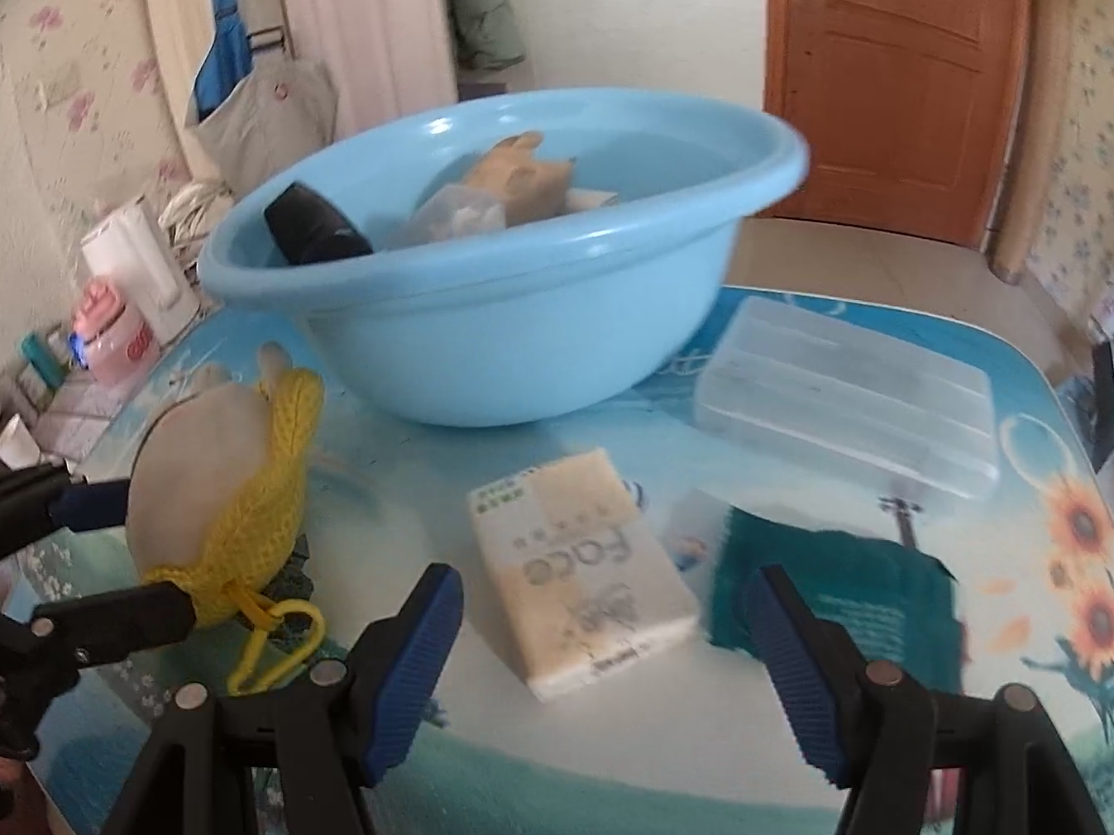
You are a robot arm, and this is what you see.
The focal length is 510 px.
(1) If the goal is to get the green packet at 852,582 nearer the photo's vertical midline, should I tap its left or right side?
Options: right | left
Solution: right
(2) Would it be wrong to say the plush toy is in the left half of the picture?
Options: no | yes
Solution: no
(3) Is pulling the green packet at 852,582 to the left in the photo a way to move it away from the plush toy?
Options: yes | no
Solution: no
